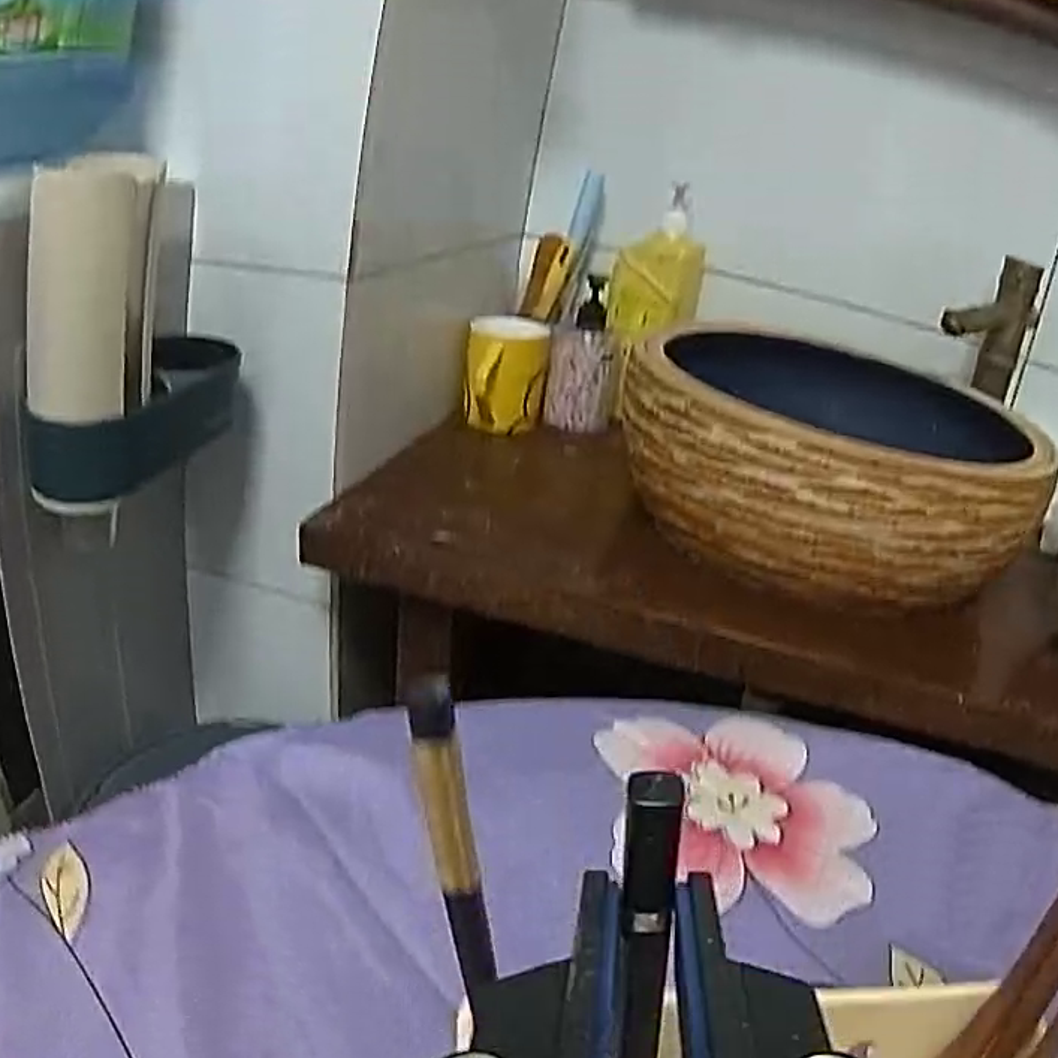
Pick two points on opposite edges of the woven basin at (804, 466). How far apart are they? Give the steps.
Real span ≈ 34.1 cm
Edge pixels: (623, 408), (1032, 540)
Span in the image = √((1032 − 623)² + (540 − 408)²) = 430 px
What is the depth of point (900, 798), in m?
0.522
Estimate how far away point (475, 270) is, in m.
0.880
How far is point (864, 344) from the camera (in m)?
0.974
